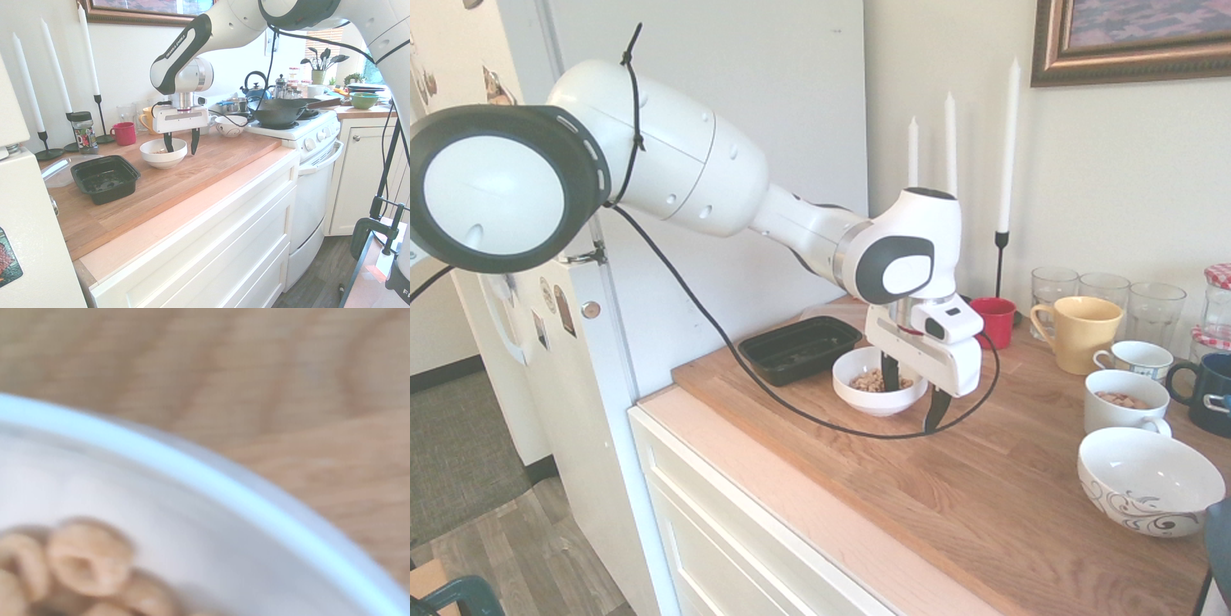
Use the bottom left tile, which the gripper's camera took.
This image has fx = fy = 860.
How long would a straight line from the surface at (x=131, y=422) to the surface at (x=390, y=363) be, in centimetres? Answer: Roughly 4.7 cm.
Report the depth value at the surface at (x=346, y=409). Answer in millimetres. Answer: About 151 mm from the camera.
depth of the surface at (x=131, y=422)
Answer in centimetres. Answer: The surface at (x=131, y=422) sits about 15.4 cm away.
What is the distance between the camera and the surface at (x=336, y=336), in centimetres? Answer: Approximately 15.1 cm.
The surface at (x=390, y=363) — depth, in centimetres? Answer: Somewhere near 15.0 cm.
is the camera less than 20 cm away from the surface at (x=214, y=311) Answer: yep
